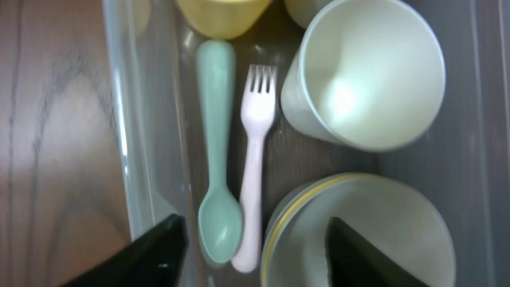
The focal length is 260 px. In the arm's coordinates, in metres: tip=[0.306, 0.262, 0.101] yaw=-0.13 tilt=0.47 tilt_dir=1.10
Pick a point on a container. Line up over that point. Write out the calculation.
Container: at (452, 164)
Spot straight below the gripper: (230, 190)
Gap right in the image ≈ 0.204 m
Gap up in the image ≈ 0.017 m
Image right, in the arm's axes = (cos(yaw), sin(yaw)) = (cos(-0.13), sin(-0.13)) = (0.992, -0.130)
Image up, in the arm's axes = (-sin(yaw), cos(yaw)) = (0.130, 0.992)
Move = gap right × image right + gap up × image up = 0.204 × (0.992, -0.130) + 0.017 × (0.130, 0.992) = (0.205, -0.010) m
Goal = tip + move = (0.306, 0.262) + (0.205, -0.010) = (0.511, 0.252) m
Distance to move = √(0.205² + (-0.010)²) = 0.205 m
Lined up already (within 0.02 m)? 0.205 ≥ 0.02, so no
